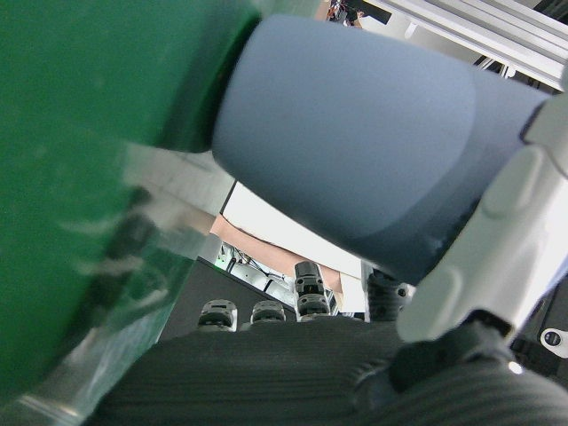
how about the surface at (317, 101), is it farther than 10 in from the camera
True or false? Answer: False.
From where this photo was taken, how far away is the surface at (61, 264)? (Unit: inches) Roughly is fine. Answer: 3 in.
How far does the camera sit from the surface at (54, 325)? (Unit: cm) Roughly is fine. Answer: 9 cm.
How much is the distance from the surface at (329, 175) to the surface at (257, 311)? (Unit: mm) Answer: 108 mm.
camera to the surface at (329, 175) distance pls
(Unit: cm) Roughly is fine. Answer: 12 cm.
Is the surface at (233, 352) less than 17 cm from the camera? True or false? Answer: True.
